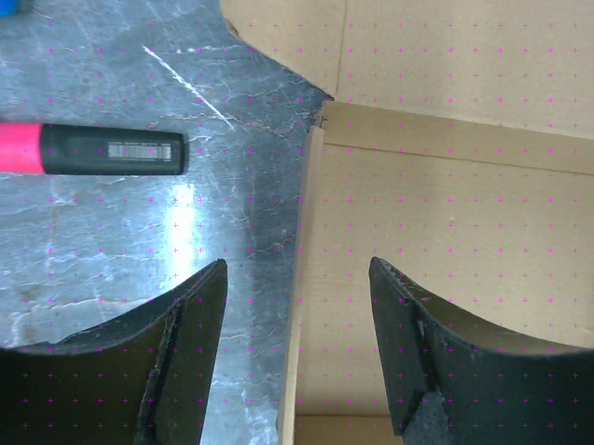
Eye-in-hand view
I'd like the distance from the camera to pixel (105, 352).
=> Depth: 2.4 in.
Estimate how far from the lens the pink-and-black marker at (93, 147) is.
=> I'd say 7.7 in.
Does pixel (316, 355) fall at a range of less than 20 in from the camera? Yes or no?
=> Yes.
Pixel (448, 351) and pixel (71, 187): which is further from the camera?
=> Pixel (71, 187) is more distant.
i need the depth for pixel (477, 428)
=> Close to 2.5 in.
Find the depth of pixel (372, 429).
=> It's 9.2 in away.
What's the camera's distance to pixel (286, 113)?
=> Somewhere near 8.6 in.
